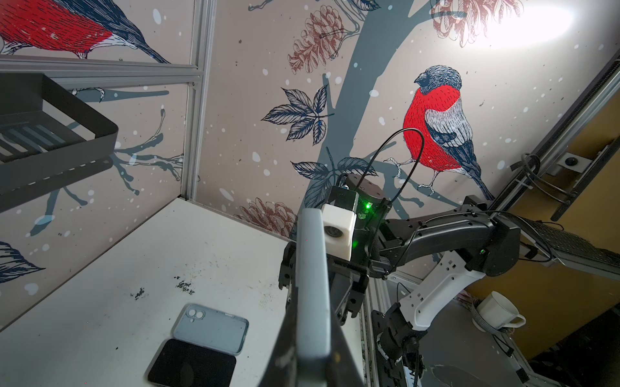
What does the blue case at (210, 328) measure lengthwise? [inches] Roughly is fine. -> Estimated 6 inches.
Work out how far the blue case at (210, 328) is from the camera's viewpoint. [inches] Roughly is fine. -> About 19 inches from the camera.
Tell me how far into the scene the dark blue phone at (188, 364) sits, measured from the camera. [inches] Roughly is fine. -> About 17 inches.
